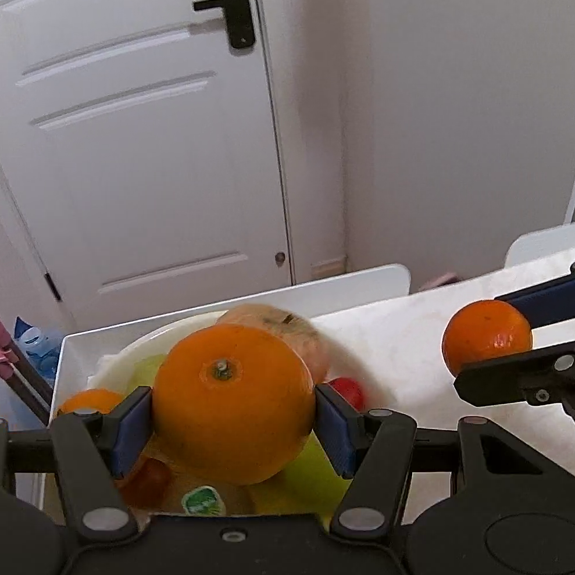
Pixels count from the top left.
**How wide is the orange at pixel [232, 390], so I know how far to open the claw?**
5.1 cm

